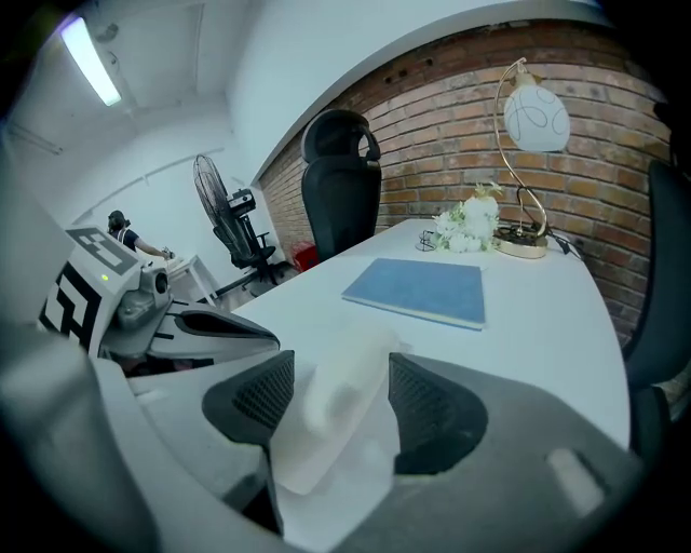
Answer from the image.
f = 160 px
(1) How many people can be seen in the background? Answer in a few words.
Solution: One person
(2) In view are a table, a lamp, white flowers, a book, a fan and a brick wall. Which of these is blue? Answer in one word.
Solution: Book
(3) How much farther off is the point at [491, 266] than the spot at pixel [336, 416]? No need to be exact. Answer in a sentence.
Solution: The front-to-back separation from the spot at pixel [336, 416] back to the point at [491, 266] is 130 millimeters.
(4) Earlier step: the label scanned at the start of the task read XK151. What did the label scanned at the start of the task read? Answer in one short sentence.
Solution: The label read XK151.
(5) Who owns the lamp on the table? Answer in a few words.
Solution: Can't tell from the photo
